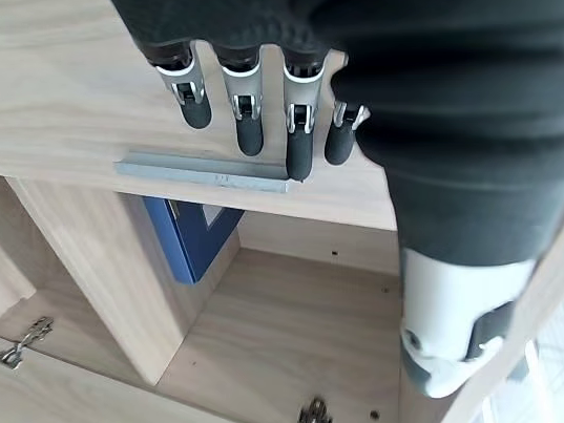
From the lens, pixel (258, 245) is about 0.726 m away.
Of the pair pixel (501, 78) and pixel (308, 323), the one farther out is pixel (308, 323).
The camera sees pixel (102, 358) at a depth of 0.556 m.
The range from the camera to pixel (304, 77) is 0.132 m.
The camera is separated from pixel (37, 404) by 0.509 m.
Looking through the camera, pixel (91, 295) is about 0.391 m away.
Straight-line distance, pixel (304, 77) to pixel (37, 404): 0.667 m.
